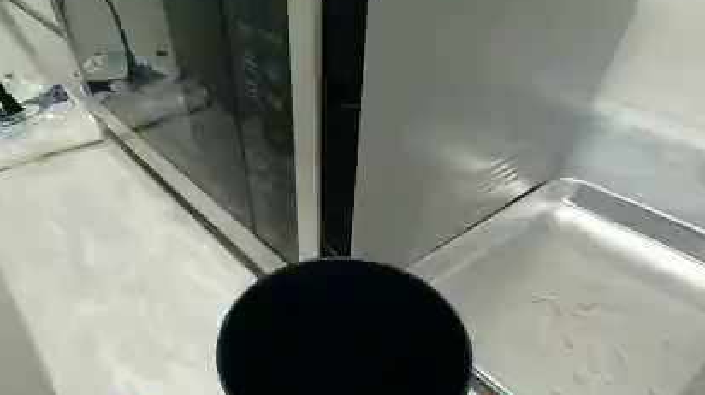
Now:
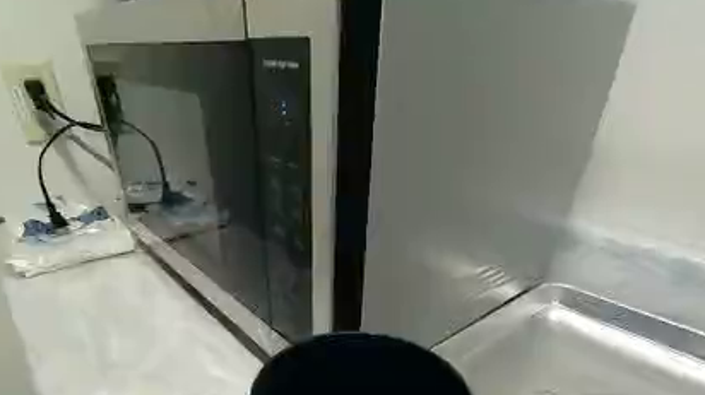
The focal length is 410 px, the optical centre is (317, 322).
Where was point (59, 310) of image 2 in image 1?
[26, 212]
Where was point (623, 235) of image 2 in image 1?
[653, 121]
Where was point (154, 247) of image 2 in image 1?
[123, 136]
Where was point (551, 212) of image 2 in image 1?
[575, 93]
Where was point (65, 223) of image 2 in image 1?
[20, 107]
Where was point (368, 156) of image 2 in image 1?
[361, 22]
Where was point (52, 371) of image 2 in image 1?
[27, 282]
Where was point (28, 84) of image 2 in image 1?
out of view
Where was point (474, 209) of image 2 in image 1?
[488, 91]
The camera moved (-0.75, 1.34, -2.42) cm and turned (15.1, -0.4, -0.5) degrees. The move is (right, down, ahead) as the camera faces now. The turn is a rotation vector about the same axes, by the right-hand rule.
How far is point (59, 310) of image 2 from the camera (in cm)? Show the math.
In image 1: (26, 212)
Lens distortion: small
Corrected for the turn = (26, 212) rotated by (-15.1, 0.4, 0.5) degrees = (41, 320)
Shift in x = 41 - 59 = -18 px
Pixels from centre = 41 - 317 = -276 px
Depth = (focal length · move right - pixels from centre · move ahead) / shift = (410 · (-0.75) - (-276) · (-2.42)) / (-18) = (-307.5 - 667.92) / (-18) = -975.42 / (-18) = 54.2 cm
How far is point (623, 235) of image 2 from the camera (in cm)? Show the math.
In image 1: (653, 121)
Lens distortion: small
Corrected for the turn = (653, 121) rotated by (-15.1, 0.4, 0.5) degrees = (630, 244)
Shift in y = 244 - 235 = 9 px, too small to triangulate
Depth ≈ 49.1 cm
